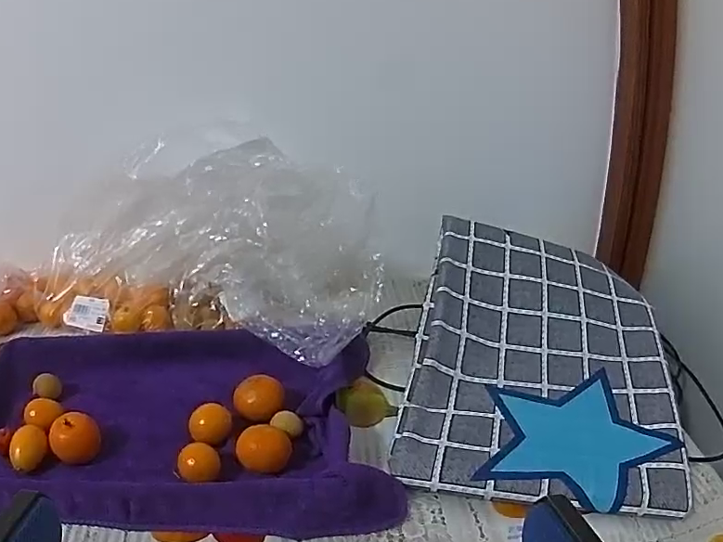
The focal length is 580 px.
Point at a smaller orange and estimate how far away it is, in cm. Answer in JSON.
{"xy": [263, 448], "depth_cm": 40.9}
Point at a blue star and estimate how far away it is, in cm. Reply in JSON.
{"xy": [572, 440], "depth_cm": 39.9}
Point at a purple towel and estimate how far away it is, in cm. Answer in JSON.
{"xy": [139, 385], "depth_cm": 52.6}
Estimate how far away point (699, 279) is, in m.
0.51
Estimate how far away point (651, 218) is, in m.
0.59
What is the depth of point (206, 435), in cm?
43.9
